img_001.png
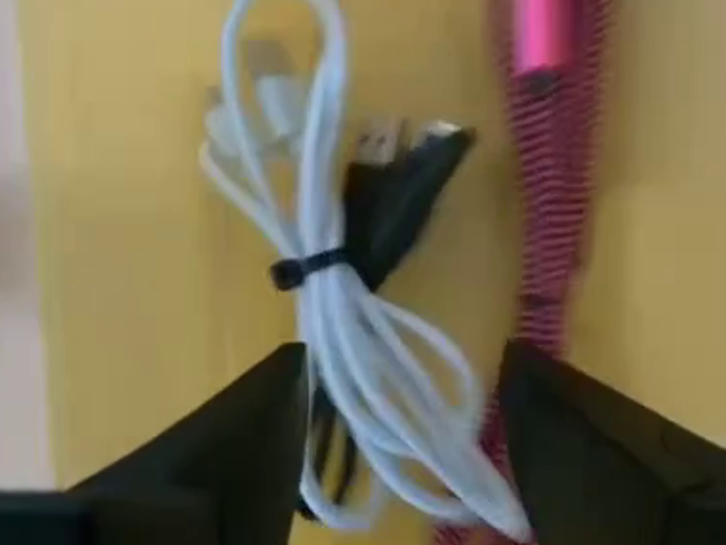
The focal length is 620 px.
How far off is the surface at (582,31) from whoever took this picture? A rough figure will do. 13 cm.
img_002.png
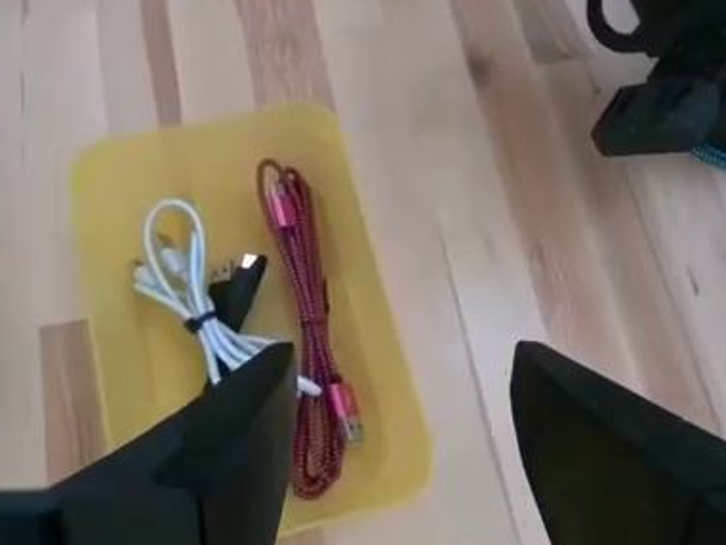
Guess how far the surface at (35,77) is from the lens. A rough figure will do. 37 cm.
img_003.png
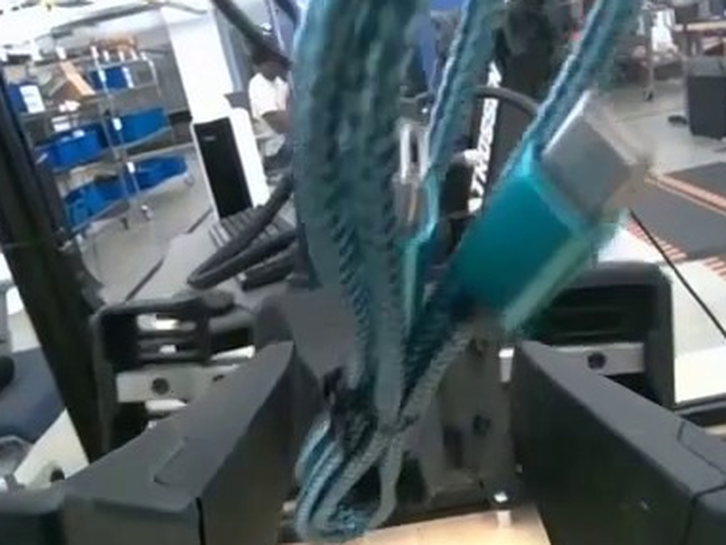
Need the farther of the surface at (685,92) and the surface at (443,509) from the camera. The surface at (685,92).
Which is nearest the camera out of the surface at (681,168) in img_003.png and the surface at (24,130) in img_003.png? The surface at (24,130) in img_003.png.
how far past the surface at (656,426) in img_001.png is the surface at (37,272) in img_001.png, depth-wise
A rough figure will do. 12 cm.
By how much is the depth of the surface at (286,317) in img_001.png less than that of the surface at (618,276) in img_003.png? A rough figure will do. 3 cm.
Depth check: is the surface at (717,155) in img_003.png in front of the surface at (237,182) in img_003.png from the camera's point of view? Nope.
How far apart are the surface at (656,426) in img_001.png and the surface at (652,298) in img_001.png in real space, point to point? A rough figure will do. 9 cm.
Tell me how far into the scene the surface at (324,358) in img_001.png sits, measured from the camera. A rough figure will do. 13 cm.
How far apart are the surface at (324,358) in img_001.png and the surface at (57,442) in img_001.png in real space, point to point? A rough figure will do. 11 cm.
